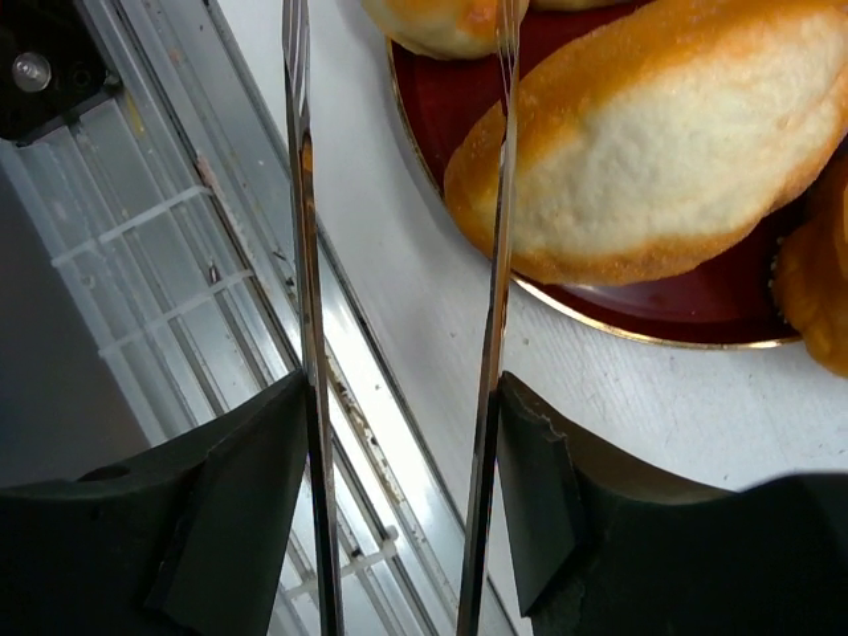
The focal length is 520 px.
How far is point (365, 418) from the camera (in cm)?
27.9
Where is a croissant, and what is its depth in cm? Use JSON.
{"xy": [811, 274], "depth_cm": 21.4}
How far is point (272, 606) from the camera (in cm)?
11.3
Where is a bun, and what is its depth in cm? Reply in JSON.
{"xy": [443, 29], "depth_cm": 20.7}
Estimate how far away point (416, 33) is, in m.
0.211
